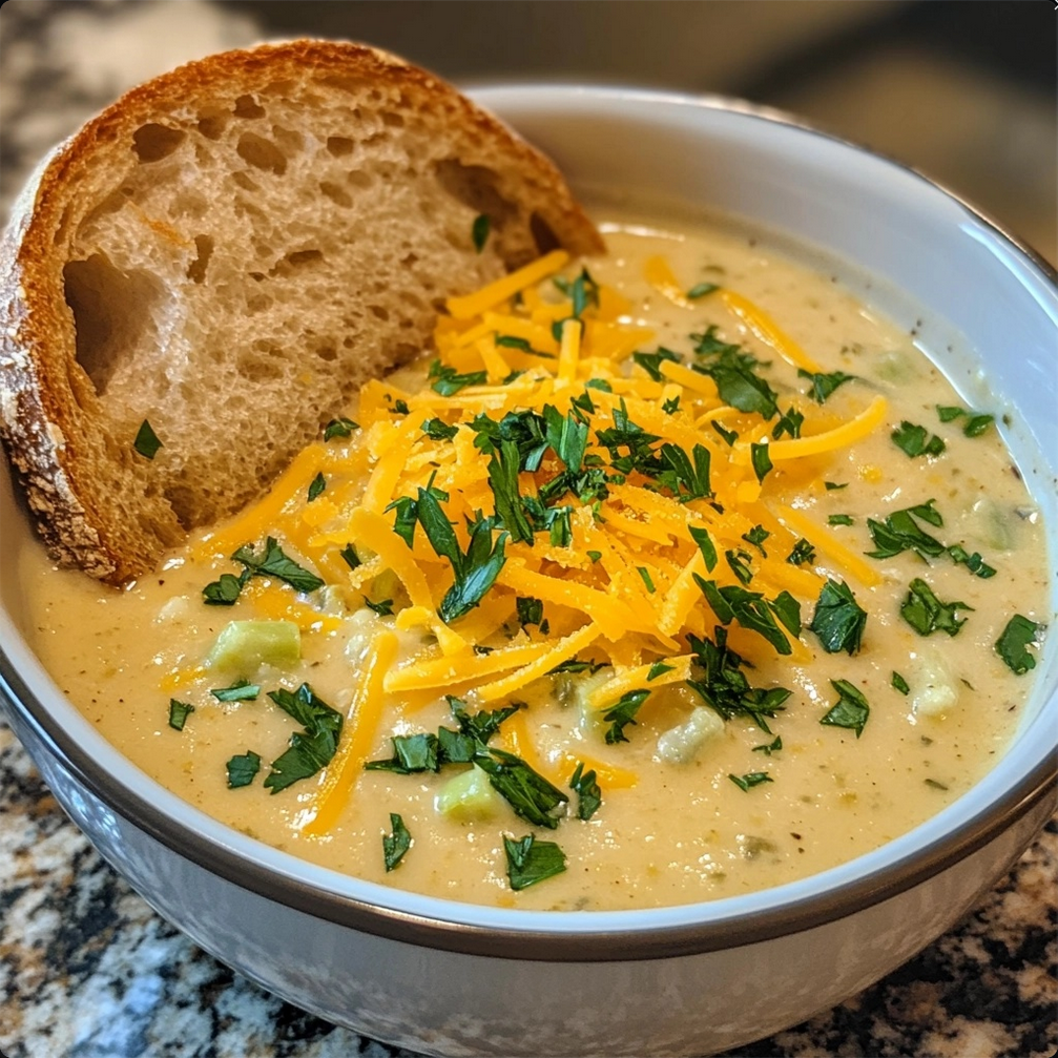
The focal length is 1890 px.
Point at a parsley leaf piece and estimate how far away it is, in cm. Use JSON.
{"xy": [305, 741], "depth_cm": 25.5}
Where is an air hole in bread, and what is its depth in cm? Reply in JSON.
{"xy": [107, 313], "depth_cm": 29.8}
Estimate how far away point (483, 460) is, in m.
0.273
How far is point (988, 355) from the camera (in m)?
0.320
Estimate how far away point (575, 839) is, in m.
0.243
